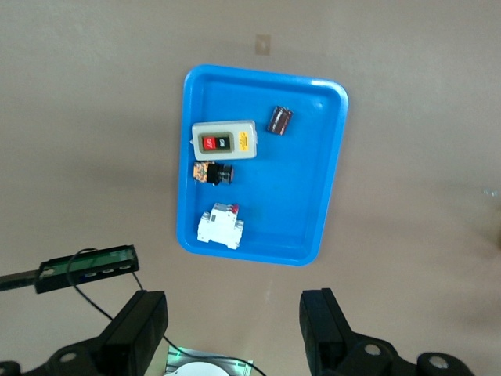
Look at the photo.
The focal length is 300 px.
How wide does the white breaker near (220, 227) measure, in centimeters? ~7.8 cm
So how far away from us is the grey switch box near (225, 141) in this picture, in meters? ~0.477 m
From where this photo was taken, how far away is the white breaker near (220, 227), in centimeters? ~54.1 cm
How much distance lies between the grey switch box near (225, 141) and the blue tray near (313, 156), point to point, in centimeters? ~16.0 cm
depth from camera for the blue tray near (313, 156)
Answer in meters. ~0.531 m
